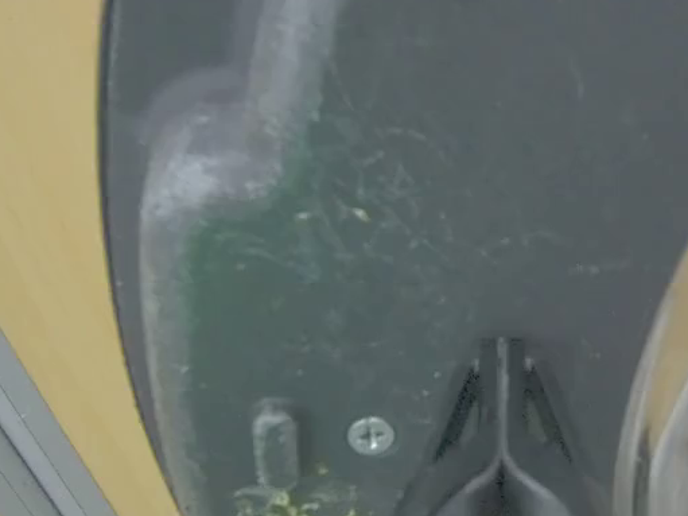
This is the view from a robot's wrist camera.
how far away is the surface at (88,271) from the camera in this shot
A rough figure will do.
Approximately 61cm.
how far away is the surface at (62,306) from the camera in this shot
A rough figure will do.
Approximately 61cm.
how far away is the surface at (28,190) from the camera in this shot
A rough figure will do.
Approximately 58cm.
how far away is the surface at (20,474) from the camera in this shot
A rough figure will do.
Approximately 64cm.
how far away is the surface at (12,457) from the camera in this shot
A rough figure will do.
Approximately 63cm.
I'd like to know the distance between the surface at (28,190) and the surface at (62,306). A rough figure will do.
Approximately 10cm.
